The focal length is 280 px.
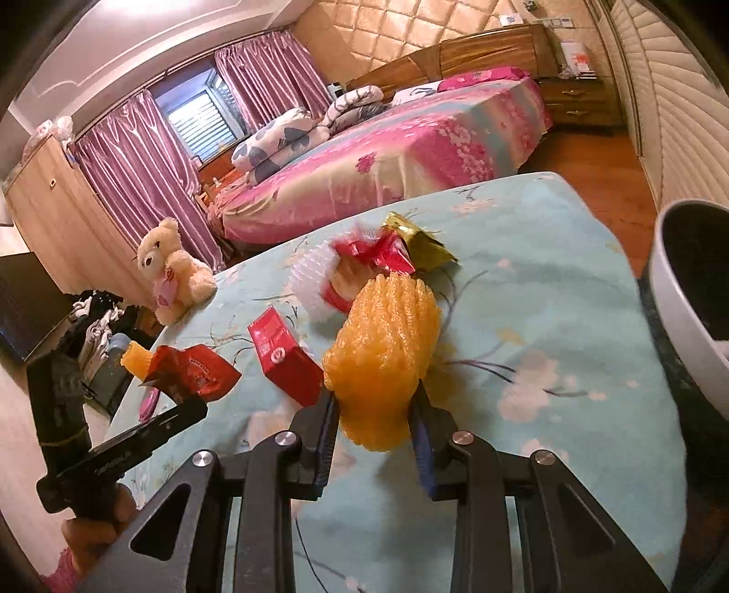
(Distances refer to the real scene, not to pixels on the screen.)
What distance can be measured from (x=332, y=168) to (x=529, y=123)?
1176 millimetres

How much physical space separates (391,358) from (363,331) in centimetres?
1.7

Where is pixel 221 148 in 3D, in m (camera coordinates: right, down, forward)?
(-1.526, -1.687, 2.254)

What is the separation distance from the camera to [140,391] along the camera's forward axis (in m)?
0.412

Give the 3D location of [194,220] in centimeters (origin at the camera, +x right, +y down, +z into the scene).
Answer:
(-158.8, -83.6, 210.7)

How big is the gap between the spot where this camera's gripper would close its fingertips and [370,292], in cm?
4.9

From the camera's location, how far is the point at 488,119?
825 mm

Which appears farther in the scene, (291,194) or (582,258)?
(291,194)

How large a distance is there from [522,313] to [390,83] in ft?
9.749

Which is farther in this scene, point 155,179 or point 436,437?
point 155,179

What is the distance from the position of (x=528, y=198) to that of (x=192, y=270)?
1.975 ft

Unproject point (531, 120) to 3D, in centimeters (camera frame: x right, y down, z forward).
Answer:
(91.5, -108.2, 111.6)

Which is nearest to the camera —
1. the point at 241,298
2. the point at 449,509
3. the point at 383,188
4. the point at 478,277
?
the point at 449,509

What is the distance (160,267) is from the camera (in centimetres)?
46.2

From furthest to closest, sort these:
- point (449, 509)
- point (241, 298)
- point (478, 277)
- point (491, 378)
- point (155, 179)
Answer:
1. point (155, 179)
2. point (241, 298)
3. point (478, 277)
4. point (491, 378)
5. point (449, 509)

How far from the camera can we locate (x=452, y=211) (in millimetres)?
296

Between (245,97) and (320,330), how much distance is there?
302.6 centimetres

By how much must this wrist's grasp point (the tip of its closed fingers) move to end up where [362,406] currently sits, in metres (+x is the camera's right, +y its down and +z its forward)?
(-0.004, 0.001, -0.020)

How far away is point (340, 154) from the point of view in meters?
0.856

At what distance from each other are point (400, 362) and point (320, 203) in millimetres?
859

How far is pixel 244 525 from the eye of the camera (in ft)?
0.146

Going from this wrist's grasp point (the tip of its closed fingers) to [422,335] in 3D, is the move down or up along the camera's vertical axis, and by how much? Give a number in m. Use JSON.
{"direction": "up", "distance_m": 0.026}

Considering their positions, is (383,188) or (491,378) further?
(383,188)

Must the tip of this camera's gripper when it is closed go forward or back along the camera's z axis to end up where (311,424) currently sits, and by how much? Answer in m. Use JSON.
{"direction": "back", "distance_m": 0.040}

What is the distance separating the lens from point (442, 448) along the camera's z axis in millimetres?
74

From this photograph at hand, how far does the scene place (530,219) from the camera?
227mm

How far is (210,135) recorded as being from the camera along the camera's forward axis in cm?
251.3
